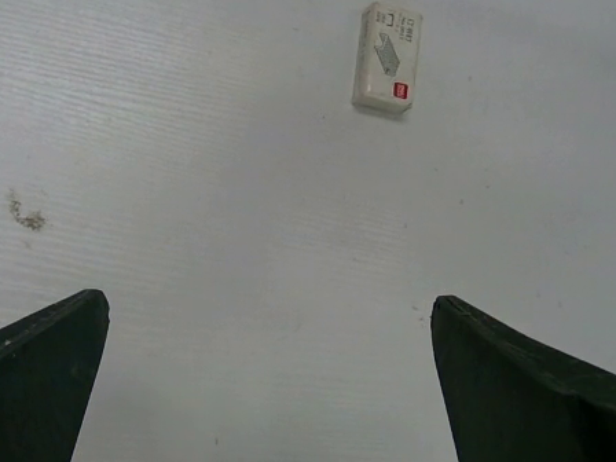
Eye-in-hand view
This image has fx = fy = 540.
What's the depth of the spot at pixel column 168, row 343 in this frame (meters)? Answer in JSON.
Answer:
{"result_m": 0.268}
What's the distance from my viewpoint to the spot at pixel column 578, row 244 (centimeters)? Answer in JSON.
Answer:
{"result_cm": 34.3}
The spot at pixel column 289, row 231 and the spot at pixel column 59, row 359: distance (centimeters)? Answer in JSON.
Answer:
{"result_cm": 18.0}
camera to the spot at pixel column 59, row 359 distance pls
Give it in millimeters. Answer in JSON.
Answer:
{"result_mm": 118}
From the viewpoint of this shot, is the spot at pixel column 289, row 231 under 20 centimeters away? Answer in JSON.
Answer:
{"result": false}
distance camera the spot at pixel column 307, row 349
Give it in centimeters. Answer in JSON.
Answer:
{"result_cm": 29.0}
